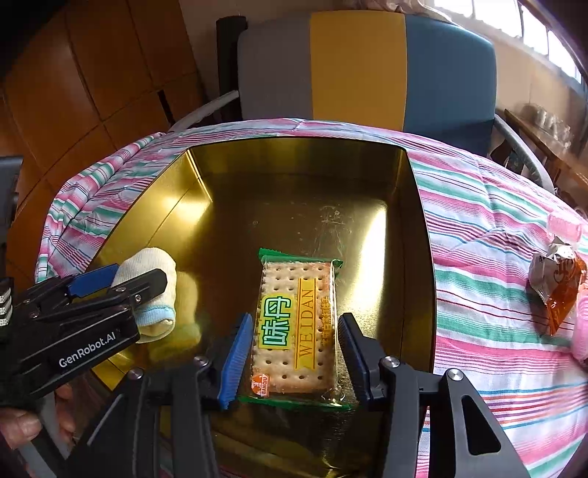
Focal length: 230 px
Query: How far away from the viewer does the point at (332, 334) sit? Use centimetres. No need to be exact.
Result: Roughly 12 centimetres
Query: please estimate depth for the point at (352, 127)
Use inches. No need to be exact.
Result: Roughly 14 inches
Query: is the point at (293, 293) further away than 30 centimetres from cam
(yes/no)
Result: No
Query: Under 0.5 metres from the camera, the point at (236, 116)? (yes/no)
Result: No
